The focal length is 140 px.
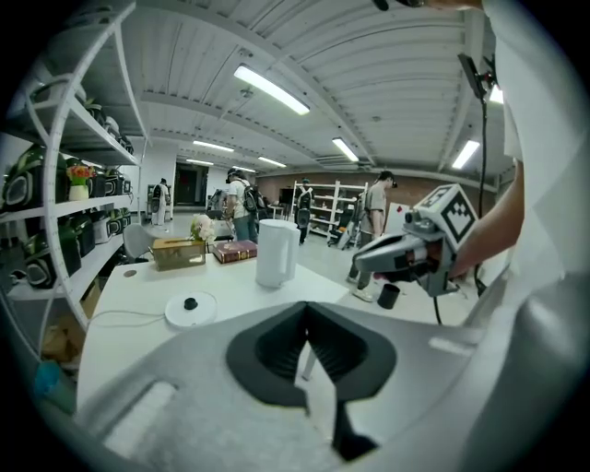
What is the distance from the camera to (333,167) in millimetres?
4588

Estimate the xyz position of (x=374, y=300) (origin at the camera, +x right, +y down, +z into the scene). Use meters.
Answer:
(1.006, 0.931, 1.689)

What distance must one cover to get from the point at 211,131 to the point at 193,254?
14.957 ft

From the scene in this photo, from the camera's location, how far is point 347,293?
20.03 inches

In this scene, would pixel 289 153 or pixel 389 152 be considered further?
pixel 289 153

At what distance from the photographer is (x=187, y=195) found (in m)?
4.689

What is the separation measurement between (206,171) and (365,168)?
6.257m

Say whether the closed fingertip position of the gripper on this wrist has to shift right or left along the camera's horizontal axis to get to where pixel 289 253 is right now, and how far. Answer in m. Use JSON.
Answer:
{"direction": "left", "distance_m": 0.047}

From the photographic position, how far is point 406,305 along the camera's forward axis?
157.9 cm

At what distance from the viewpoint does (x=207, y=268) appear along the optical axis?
513 millimetres

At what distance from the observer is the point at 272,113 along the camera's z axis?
2.391 meters

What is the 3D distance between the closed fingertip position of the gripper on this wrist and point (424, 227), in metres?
0.186

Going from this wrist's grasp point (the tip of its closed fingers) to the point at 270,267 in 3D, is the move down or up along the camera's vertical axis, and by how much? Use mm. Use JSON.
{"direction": "down", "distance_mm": 61}

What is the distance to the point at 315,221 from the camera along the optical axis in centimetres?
529.1

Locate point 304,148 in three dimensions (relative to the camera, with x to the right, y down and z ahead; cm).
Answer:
(8.3, -277.8, 410.5)

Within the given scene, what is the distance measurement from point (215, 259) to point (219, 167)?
6.229 metres

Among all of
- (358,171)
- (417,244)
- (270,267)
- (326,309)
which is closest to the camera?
(326,309)

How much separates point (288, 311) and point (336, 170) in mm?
5511

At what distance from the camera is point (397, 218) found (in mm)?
3386

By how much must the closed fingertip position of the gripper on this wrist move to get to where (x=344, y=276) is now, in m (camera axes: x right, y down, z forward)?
(0.747, 0.701, 2.260)

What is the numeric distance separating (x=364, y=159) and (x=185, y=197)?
6907mm

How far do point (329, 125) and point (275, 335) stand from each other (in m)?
3.653

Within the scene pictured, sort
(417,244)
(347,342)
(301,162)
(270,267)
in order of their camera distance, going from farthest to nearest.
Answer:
(301,162) → (270,267) → (417,244) → (347,342)

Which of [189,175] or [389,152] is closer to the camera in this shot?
[389,152]

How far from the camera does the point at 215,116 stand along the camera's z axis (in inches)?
82.86

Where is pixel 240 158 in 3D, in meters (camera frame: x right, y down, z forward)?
(-2.568, -3.158, 5.062)

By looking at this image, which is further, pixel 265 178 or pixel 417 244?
pixel 265 178
